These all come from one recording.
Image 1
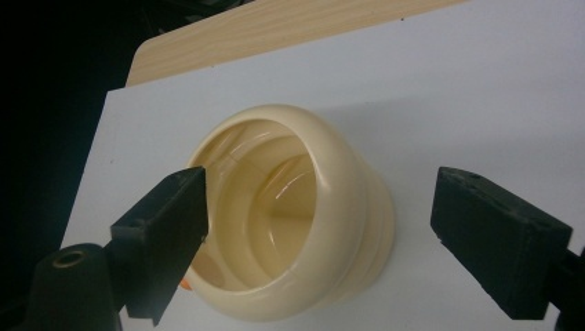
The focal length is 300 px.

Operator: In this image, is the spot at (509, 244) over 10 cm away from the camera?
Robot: No
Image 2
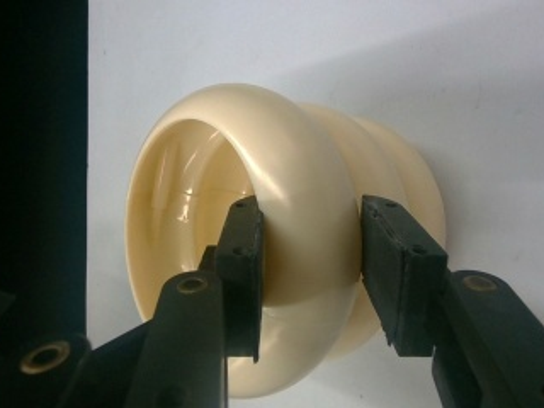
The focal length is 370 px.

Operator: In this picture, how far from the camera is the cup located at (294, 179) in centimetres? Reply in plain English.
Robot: That's 8.6 cm.
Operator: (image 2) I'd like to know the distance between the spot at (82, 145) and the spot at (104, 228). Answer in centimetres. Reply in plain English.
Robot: Approximately 14.3 cm.
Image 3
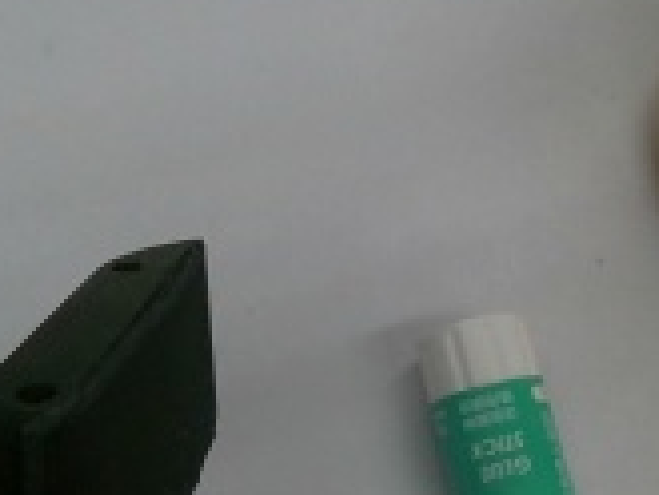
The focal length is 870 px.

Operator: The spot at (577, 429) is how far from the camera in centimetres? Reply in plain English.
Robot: Its depth is about 19.7 cm.
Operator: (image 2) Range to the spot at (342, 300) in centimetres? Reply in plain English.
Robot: About 9.3 cm.
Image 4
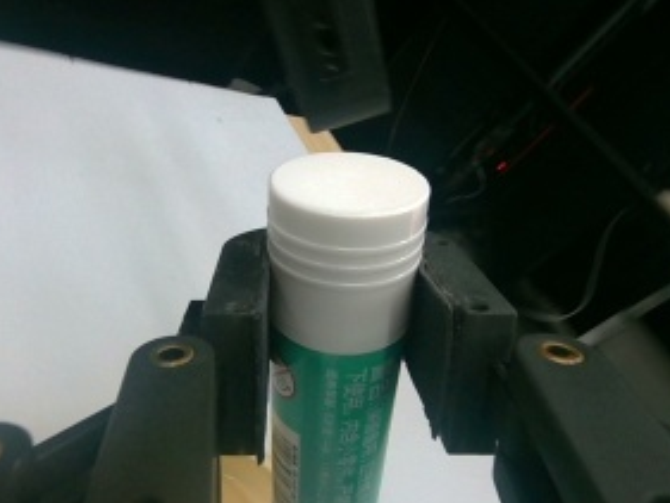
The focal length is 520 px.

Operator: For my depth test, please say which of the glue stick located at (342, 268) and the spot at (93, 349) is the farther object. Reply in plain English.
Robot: the spot at (93, 349)
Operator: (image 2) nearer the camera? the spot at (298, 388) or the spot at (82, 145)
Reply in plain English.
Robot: the spot at (298, 388)
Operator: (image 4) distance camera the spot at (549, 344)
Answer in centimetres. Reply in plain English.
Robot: I'd say 7.1 cm.
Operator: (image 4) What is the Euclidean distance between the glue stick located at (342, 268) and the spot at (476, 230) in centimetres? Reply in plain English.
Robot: I'd say 179.3 cm.
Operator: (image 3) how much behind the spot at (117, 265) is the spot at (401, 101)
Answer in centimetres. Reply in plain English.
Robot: That's about 12.2 cm.
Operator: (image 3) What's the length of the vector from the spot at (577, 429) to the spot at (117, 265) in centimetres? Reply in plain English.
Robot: My estimate is 13.3 cm.
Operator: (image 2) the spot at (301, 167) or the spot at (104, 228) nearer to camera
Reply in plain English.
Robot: The closer one is the spot at (301, 167).
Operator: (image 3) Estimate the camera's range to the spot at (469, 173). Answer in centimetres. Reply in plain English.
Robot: I'd estimate 21.8 cm.
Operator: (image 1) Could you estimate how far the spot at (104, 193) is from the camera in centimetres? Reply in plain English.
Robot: The depth is 35.5 cm.
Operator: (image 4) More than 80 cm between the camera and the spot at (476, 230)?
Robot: Yes
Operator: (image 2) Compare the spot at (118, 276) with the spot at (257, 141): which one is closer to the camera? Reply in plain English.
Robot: The spot at (257, 141) is nearer the lens.
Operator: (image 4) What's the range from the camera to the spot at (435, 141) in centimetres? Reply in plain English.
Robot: Maybe 150.6 cm.
